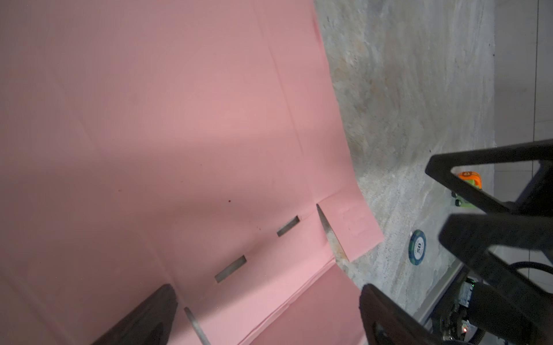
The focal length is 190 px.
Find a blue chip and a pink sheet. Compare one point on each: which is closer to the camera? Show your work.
Blue chip: pixel (417, 248), depth ≈ 23.8 cm
Pink sheet: pixel (179, 119), depth ≈ 9.6 cm
Depths: 9.6 < 23.8
Closer to the camera: pink sheet
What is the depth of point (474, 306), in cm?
29.4
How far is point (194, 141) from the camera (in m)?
0.10
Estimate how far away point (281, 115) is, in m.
0.13
